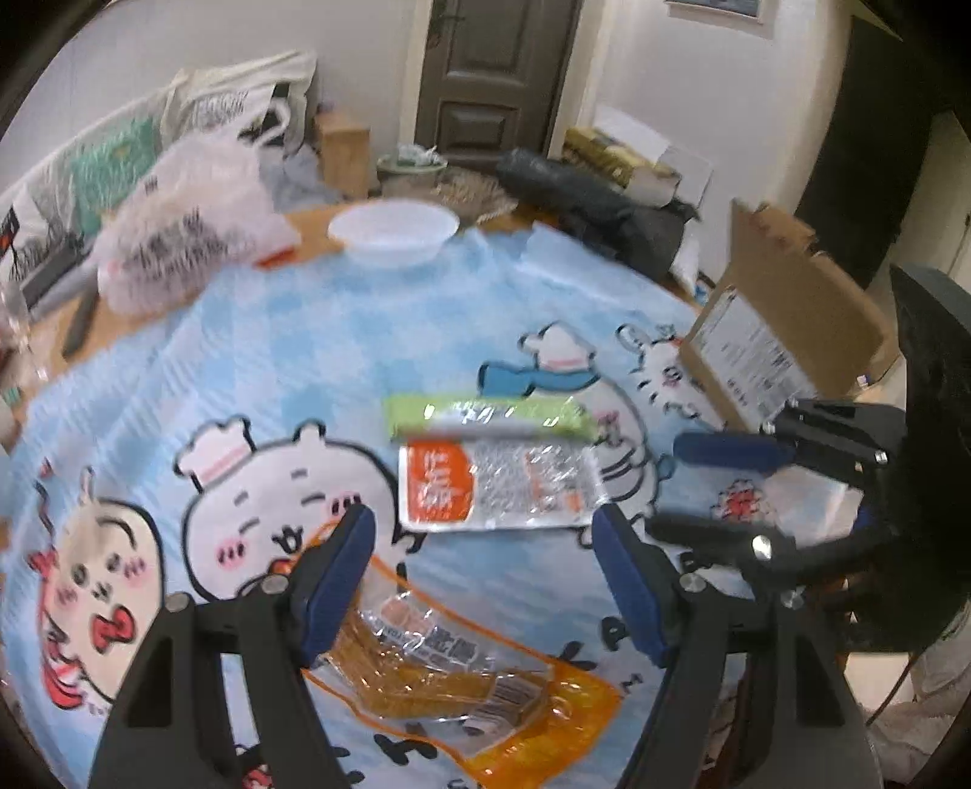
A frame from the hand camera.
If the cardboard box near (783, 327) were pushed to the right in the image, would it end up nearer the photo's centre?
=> no
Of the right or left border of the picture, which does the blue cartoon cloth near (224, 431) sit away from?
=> right
